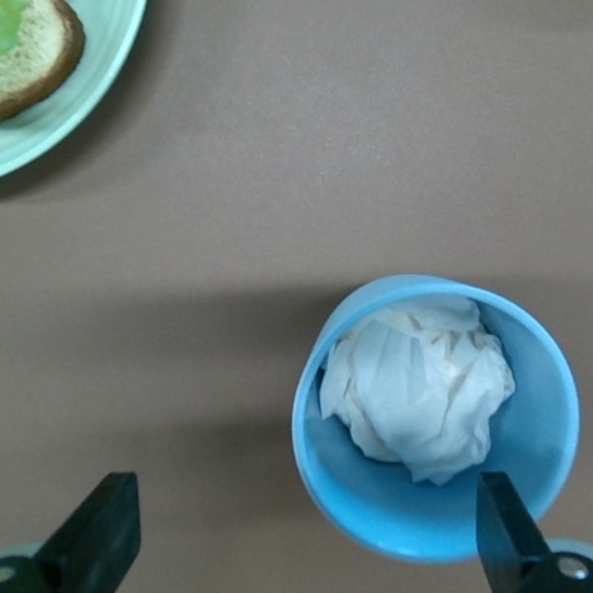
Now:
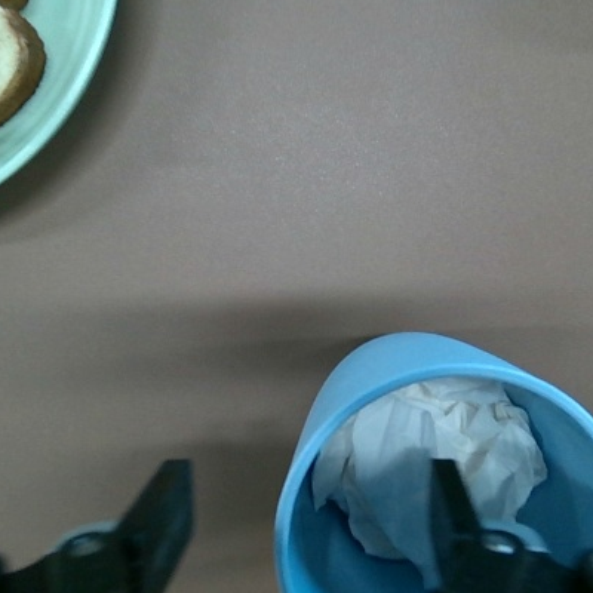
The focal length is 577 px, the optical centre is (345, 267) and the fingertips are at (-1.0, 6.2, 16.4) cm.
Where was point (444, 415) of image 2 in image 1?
[431, 344]
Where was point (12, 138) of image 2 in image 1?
[57, 108]
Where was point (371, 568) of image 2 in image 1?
[370, 467]
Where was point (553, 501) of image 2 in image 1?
[518, 412]
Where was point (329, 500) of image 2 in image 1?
[334, 413]
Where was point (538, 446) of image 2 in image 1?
[508, 366]
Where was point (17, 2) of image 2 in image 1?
out of view
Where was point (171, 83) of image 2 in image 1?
[194, 60]
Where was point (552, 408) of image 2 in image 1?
[519, 331]
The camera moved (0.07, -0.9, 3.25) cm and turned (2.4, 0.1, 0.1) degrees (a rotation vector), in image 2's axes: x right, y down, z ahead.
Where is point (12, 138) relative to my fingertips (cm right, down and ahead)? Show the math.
Match in image 1: (57, 108)
Lens distortion: small
Corrected for the turn = (57, 108) rotated by (-2.4, -0.1, -0.1) degrees = (59, 134)
Parallax in x = 59 - 12 = 47 px
Pixels from centre = 59 - 345 = -286 px
Depth = (focal length · move right - pixels from centre · move ahead) / parallax = (577 · 0.07 - (-286) · 3.25) / 47 = (40.39 - (-929.5)) / 47 = 969.89 / 47 = 20.6 cm
Right of the camera = (x - centre x) · depth / focal length = (12 - 345) · 20.6 / 577 = -11.9 cm
Down from the camera = (y - centre y) · depth / focal length = (138 - 267) · 20.6 / 577 = -4.6 cm
Offset = (right, down, depth) - fingertips = (-11.9, -4.6, 20.6) - (-1.0, 6.2, 16.4) = (-10.9, -10.8, 4.2) cm
Would closing now pinch that exact spot? no
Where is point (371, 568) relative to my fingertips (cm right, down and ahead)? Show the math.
Match in image 1: (370, 467)
Lens distortion: small
Corrected for the turn = (370, 467) rotated by (-2.4, -0.1, -0.1) degrees = (370, 494)
Parallax in y = 494 - 568 = -74 px
Pixels from centre = 494 - 267 = 227 px
Depth = (focal length · move down - pixels from centre · move ahead) / parallax = (577 · (-0.9) - 227 · 3.25) / (-74) = (-519.3 - 737.75) / (-74) = -1257.05 / (-74) = 17.0 cm
Right of the camera = (x - centre x) · depth / focal length = (371 - 345) · 17.0 / 577 = 0.8 cm
Down from the camera = (y - centre y) · depth / focal length = (568 - 267) · 17.0 / 577 = 8.9 cm
Offset = (right, down, depth) - fingertips = (0.8, 8.9, 17.0) - (-1.0, 6.2, 16.4) = (1.8, 2.7, 0.6) cm
Would closing now pinch that exact spot? no
